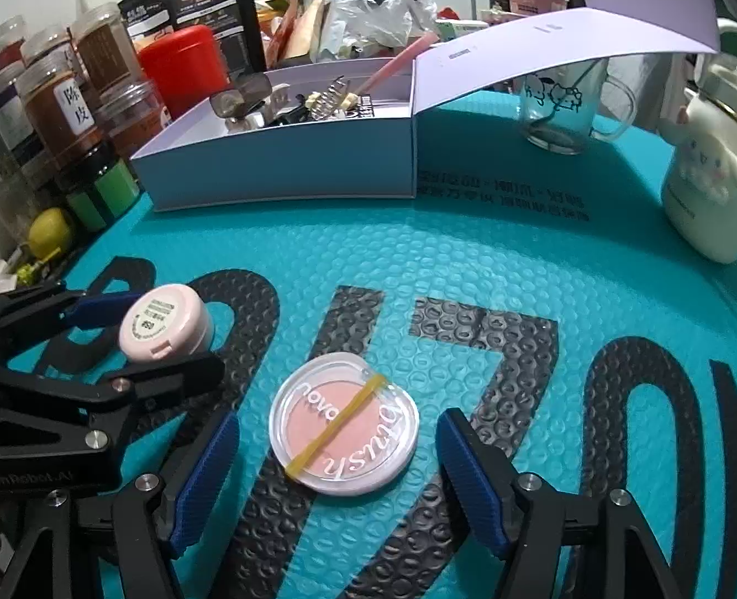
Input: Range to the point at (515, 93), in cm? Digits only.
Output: 39.6
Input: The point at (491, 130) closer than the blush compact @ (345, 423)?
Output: no
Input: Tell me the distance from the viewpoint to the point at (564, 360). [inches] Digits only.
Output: 5.2
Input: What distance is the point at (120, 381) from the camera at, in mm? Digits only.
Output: 89
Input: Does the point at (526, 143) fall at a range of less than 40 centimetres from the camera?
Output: yes
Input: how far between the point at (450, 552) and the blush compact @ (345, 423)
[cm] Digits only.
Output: 6.0
